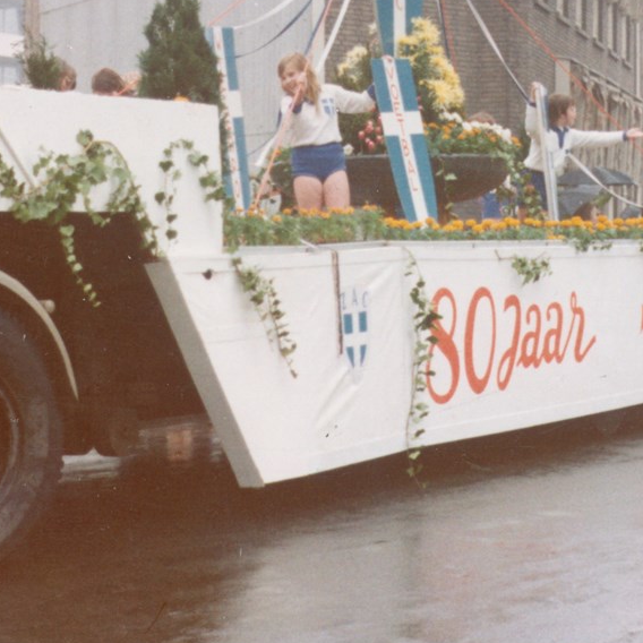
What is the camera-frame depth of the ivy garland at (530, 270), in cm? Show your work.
Edges: (502, 260), (550, 263)
Physical size across the line of sight ~ 26.9 cm
Size in the image = sqrt((550 - 502)**2 + (263 - 260)**2) = 48 px
Focal length ~ 1560 px
Distance from the camera = focal length * physical size / size in the image = 1560 * 26.9 / 48 = 874.2 cm
